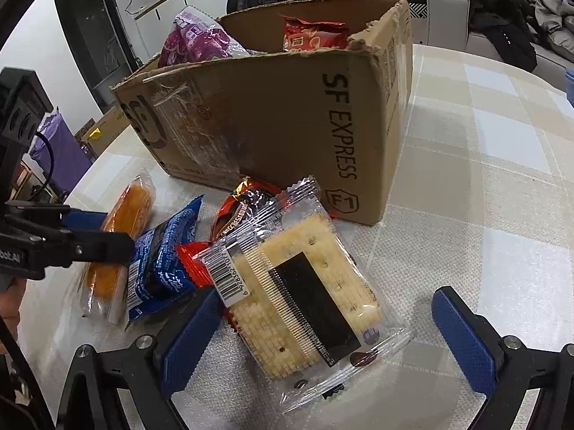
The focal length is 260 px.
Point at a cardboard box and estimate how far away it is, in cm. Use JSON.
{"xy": [277, 117], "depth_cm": 10.0}
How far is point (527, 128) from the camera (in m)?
0.186
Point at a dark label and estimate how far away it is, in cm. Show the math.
Position in the image: (300, 285)
Edge pixels: (297, 320), (332, 299)
Span in the image = √((332 − 297)² + (320 − 299)²) = 41 px
Actual span ≈ 1.6 cm
Distance = focal length × actual span ÷ span in the image = 260 × 1.6 ÷ 41 = 10.1 cm
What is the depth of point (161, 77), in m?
0.098
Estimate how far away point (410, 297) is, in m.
0.118
